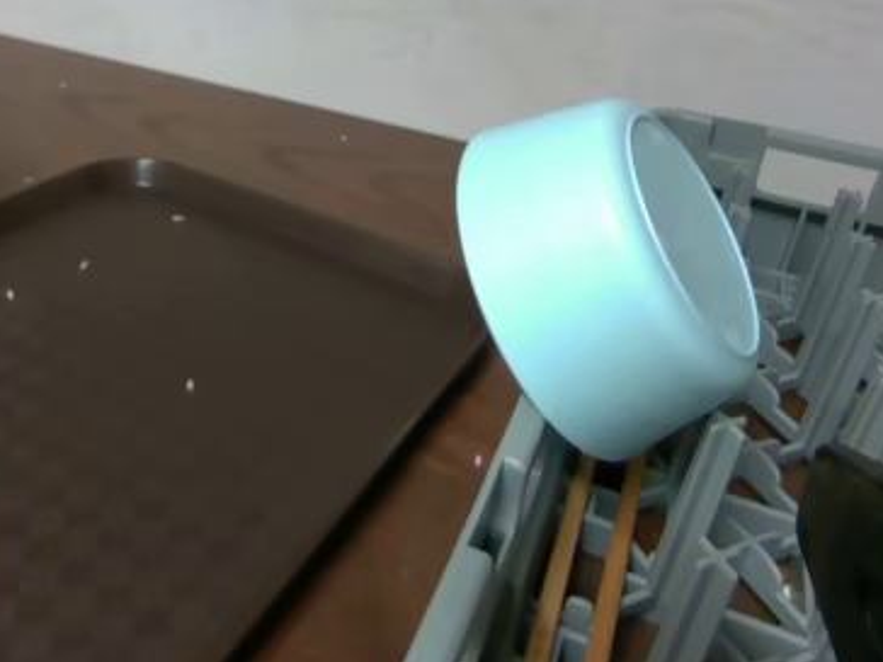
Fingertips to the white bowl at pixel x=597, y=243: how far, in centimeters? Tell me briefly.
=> The separation between the fingertips and the white bowl at pixel x=597, y=243 measures 13.2 centimeters.
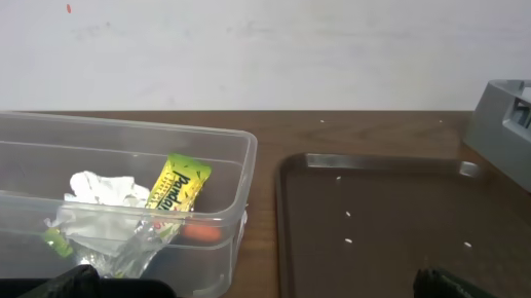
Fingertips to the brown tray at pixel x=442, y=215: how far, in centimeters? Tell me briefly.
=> The separation between the fingertips and the brown tray at pixel x=442, y=215 measures 35.4 centimeters.
